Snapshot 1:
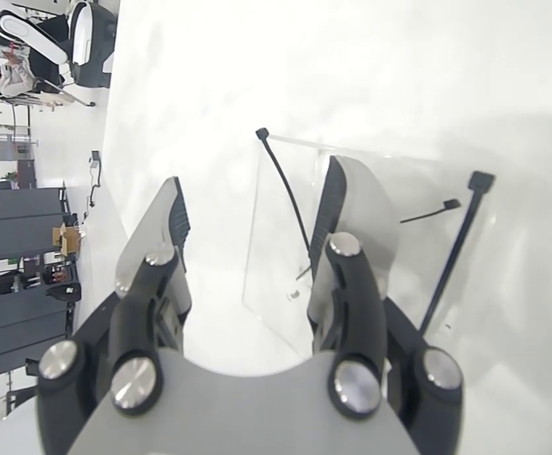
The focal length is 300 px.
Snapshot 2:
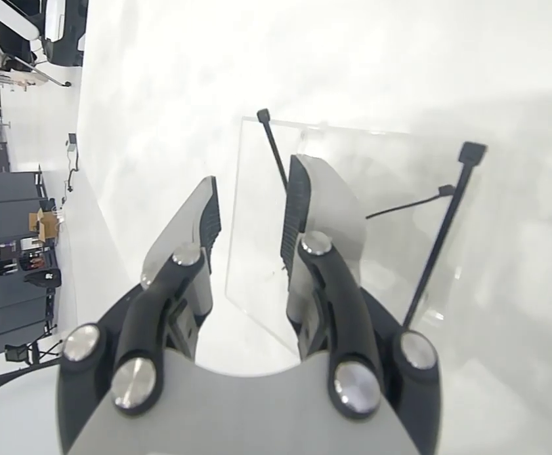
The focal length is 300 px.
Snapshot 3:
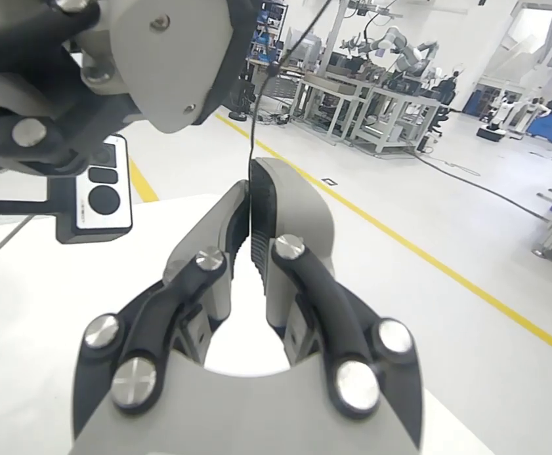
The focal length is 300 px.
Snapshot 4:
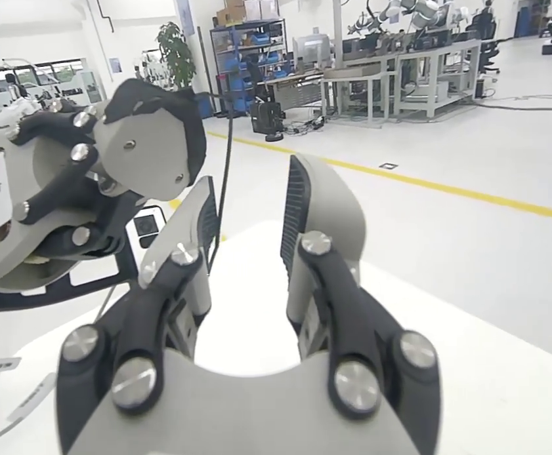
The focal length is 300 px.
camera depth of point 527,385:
41.6cm
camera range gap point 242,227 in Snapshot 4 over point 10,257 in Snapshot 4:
196.2cm
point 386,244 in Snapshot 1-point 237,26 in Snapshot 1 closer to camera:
point 386,244 in Snapshot 1
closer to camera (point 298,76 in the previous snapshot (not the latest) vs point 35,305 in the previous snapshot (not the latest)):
point 35,305 in the previous snapshot (not the latest)
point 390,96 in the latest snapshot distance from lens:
389.4cm
